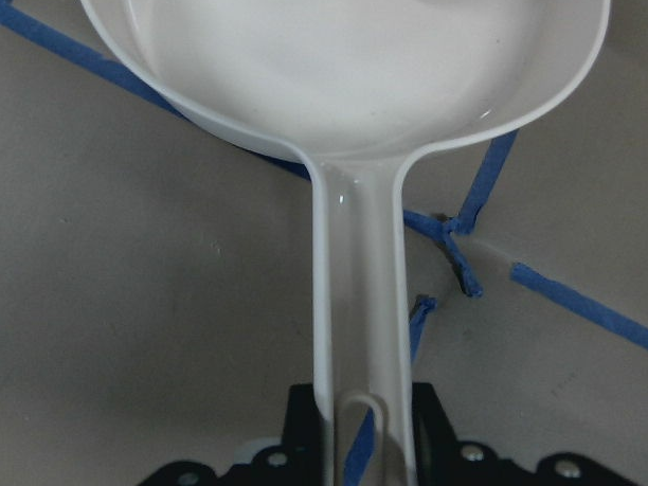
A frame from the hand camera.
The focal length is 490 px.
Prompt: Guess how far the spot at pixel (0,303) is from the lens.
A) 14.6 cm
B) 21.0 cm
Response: B

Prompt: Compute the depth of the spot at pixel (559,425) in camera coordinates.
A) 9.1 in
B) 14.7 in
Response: A

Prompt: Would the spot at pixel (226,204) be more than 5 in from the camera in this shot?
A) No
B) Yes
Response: B

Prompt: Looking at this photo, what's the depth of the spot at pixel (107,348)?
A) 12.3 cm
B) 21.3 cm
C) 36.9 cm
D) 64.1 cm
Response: B

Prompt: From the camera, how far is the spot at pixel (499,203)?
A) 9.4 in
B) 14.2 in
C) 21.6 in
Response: A

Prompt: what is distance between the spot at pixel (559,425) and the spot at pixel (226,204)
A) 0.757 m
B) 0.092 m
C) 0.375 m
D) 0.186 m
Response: D

